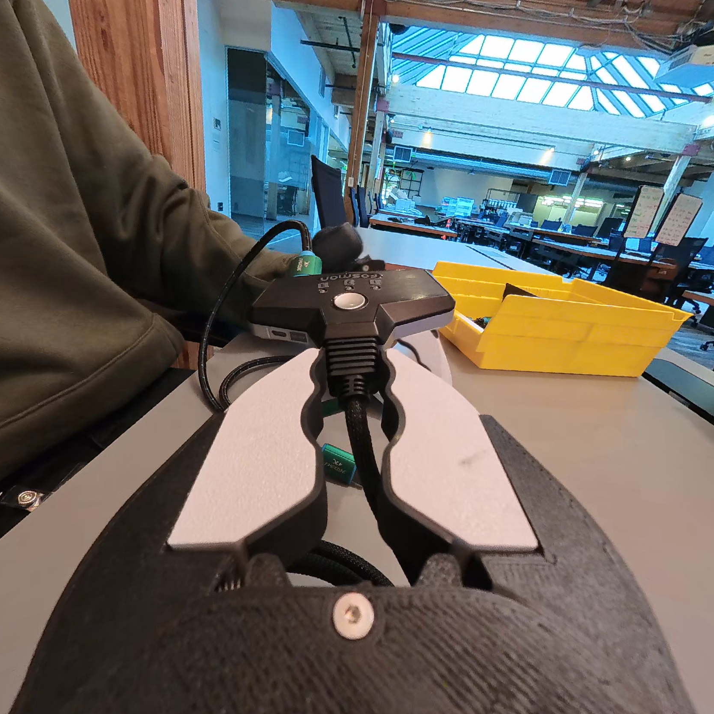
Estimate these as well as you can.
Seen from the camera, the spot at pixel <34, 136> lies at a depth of 0.27 metres.
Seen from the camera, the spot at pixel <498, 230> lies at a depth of 5.09 metres.
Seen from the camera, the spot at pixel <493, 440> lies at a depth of 0.09 metres.
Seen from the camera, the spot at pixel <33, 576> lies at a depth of 0.15 metres.
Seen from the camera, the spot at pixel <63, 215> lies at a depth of 0.29 metres.
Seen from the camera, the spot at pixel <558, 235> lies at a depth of 4.12 metres.
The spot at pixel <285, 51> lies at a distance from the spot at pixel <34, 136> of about 6.26 metres.
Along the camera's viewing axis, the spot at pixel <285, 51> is 5.00 metres out.
